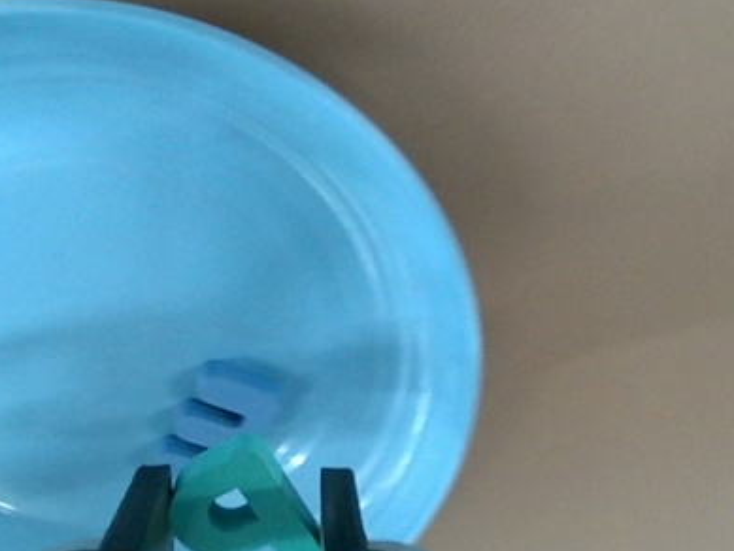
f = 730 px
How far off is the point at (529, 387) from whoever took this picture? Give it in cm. Depth: 23.2 centimeters.
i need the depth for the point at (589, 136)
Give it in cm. The depth is 19.9 centimeters.
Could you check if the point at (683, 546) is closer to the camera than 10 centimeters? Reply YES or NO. NO
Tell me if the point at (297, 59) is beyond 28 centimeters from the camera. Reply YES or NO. NO
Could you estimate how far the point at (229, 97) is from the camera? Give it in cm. 16.0 centimeters.
